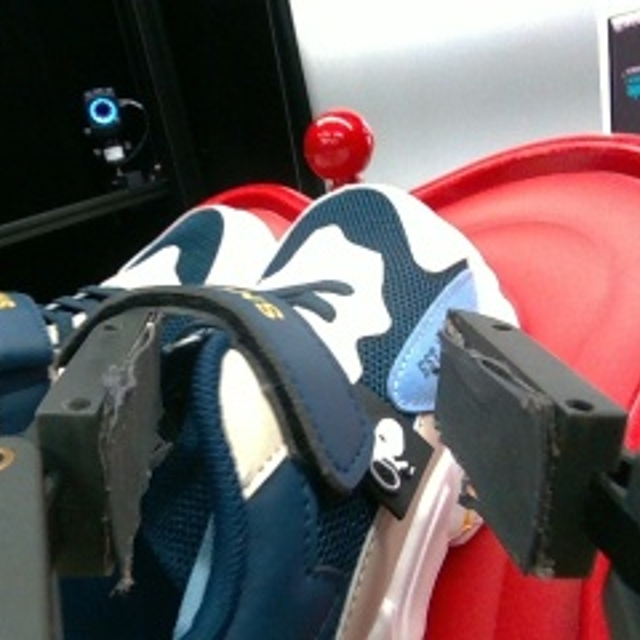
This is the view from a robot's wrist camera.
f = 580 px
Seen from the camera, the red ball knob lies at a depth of two hundred fifty-six millimetres.
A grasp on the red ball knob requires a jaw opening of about thirty millimetres.
